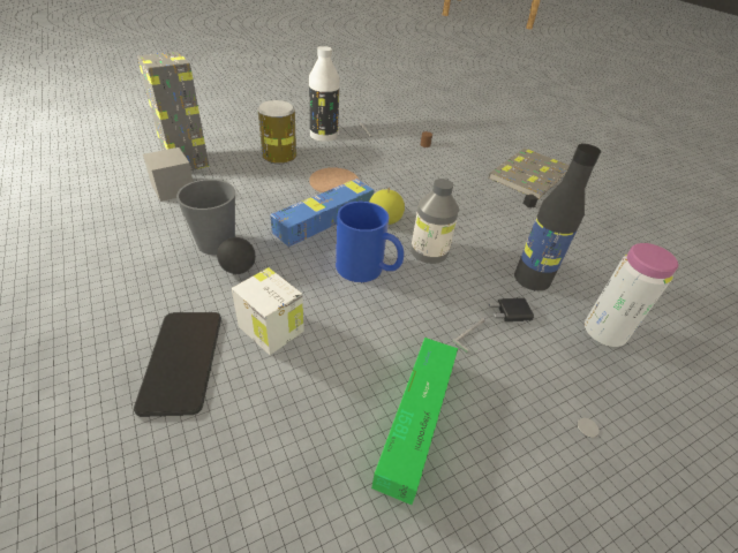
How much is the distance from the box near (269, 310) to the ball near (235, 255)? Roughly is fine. Estimated: 15 centimetres.
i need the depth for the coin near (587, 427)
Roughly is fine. It's roughly 54 centimetres from the lens.
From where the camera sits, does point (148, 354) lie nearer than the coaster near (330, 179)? yes
